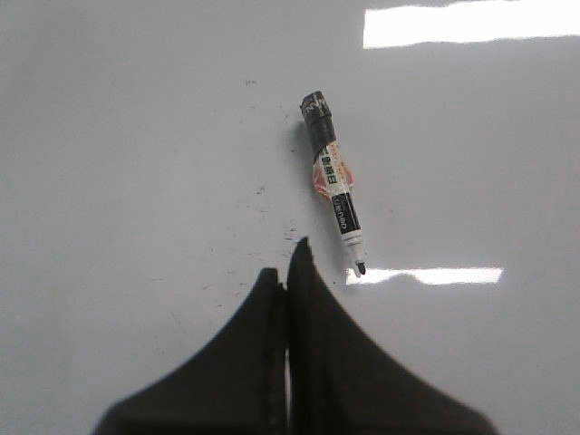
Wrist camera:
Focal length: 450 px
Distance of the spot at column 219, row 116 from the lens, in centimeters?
The spot at column 219, row 116 sits about 36.3 cm away.
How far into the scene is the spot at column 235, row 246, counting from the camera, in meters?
It's about 0.338 m away.
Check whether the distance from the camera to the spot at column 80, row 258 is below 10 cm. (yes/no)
No.
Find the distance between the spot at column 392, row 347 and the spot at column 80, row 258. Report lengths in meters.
approx 0.241 m
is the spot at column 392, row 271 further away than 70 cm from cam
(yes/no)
No.
